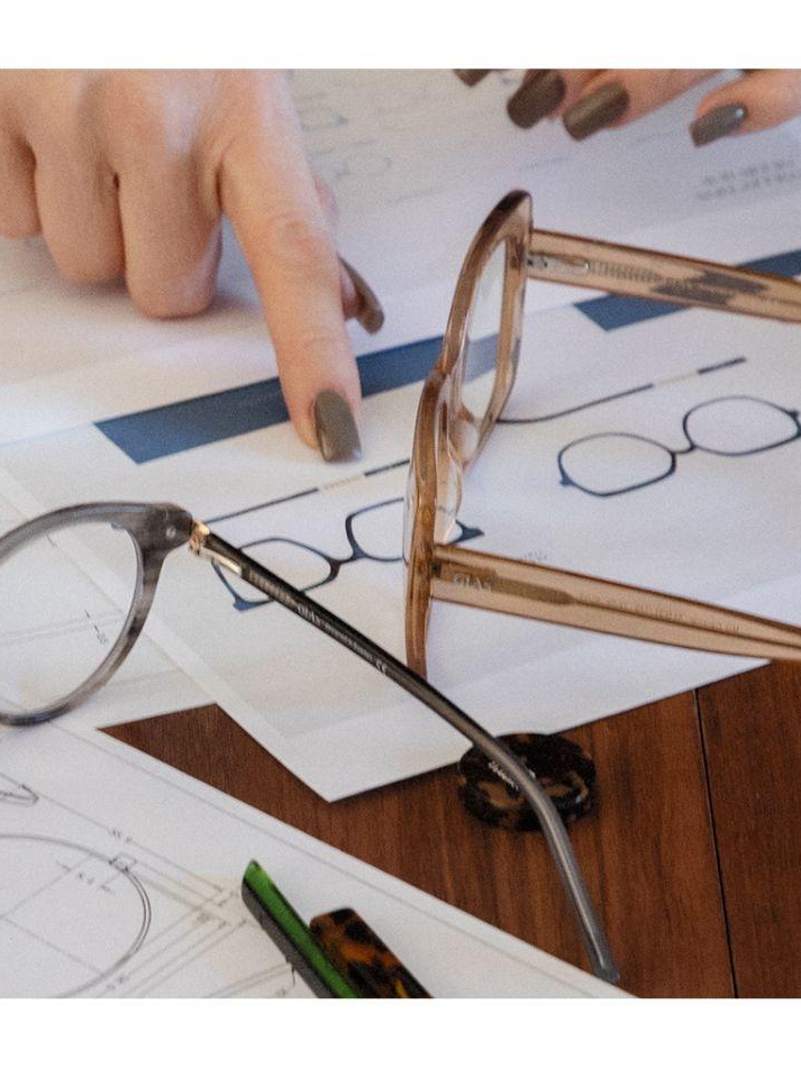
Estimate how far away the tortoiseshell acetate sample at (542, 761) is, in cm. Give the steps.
Edges: (457, 789), (598, 789)
Actual size ~ 3.0 cm
Size in pixels = 598 - 457 = 141 px
Focal length ~ 3900 px
Depth = focal length * actual size / size in pixels = 3900 * 3.0 / 141 = 83.0 cm
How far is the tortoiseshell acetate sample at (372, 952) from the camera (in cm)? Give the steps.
Edges: (310, 920), (430, 996)
Actual size ~ 2.9 cm
Size in pixels = sqrt((430 - 310)**2 + (996 - 920)**2) = 142 px
Depth = focal length * actual size / size in pixels = 3900 * 2.9 / 142 = 79.6 cm
